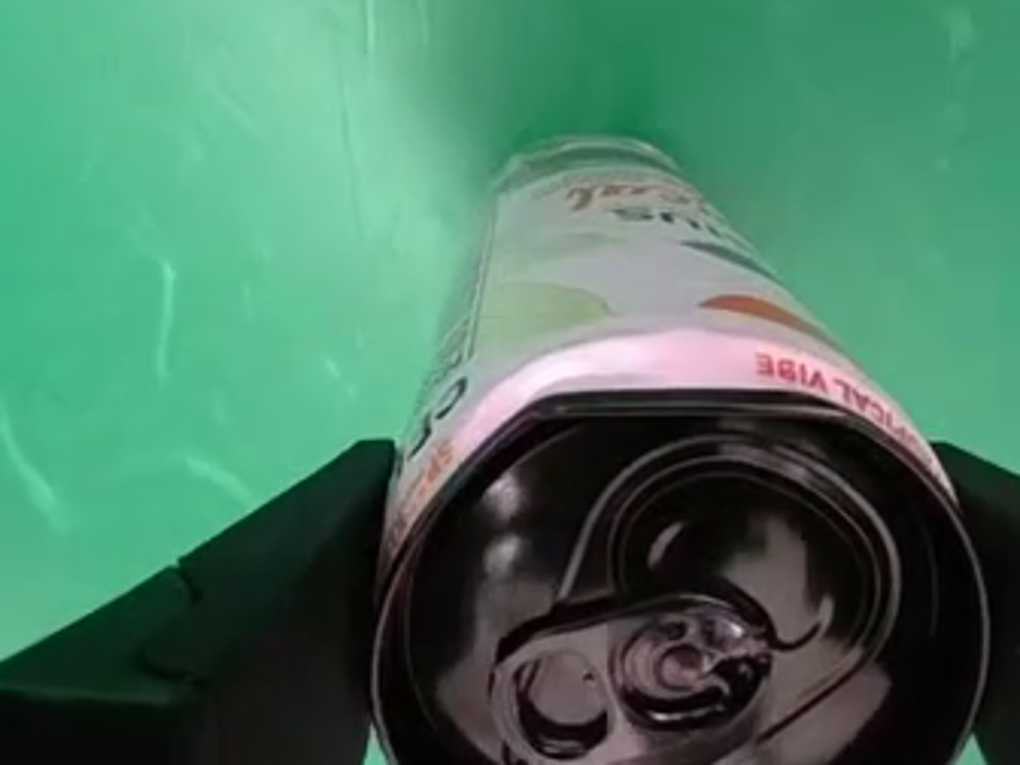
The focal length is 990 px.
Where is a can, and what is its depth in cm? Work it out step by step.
Location: (684, 642)
Opposite edges: (393, 494), (951, 494)
Size in pixels = 951 - 393 = 558 px
Actual size ≈ 4.7 cm
Distance = focal length · actual size / size in pixels = 990 · 4.7 / 558 = 8.3 cm
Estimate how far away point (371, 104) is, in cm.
23.3
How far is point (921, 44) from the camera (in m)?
0.227
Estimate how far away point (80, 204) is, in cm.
23.9
